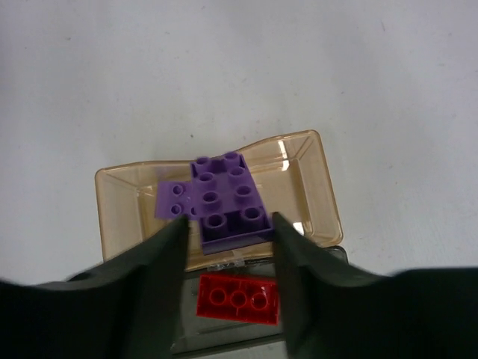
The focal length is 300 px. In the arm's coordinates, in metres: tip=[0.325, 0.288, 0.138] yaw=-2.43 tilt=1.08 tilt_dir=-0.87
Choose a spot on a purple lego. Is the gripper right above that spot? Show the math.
Purple lego: at (233, 218)
Where the gripper would land: (230, 219)
Gap right in the picture ≈ 0.002 m
Gap up in the picture ≈ -0.001 m
Picture right, in the arm's axes = (cos(yaw), sin(yaw)) = (cos(-2.43), sin(-2.43)) = (-0.757, -0.653)
Picture up, in the arm's axes = (-sin(yaw), cos(yaw)) = (0.653, -0.757)
Move = gap right × picture right + gap up × picture up = 0.002 × (-0.757, -0.653) + (-0.001) × (0.653, -0.757) = (-0.002, -0.001) m
New position = tip + move = (0.325, 0.288) + (-0.002, -0.001) = (0.323, 0.287) m
Distance to move = √((-0.002)² + (-0.001)²) = 0.002 m
Lined up (within 0.02 m)? 0.002 < 0.02, so yes
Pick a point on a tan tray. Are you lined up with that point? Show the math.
Tan tray: at (287, 164)
Where the gripper would land: (230, 219)
Gap right in the picture ≈ 0.050 m
Gap up in the picture ≈ 0.057 m
Picture right, in the arm's axes = (cos(yaw), sin(yaw)) = (cos(-2.43), sin(-2.43)) = (-0.757, -0.653)
Picture up, in the arm's axes = (-sin(yaw), cos(yaw)) = (0.653, -0.757)
Move = gap right × picture right + gap up × picture up = 0.050 × (-0.757, -0.653) + 0.057 × (0.653, -0.757) = (-0.001, -0.076) m
New position = tip + move = (0.325, 0.288) + (-0.001, -0.076) = (0.324, 0.212) m
Distance to move = √((-0.001)² + (-0.076)²) = 0.076 m
Lined up (within 0.02 m)? 0.076 ≥ 0.02, so no
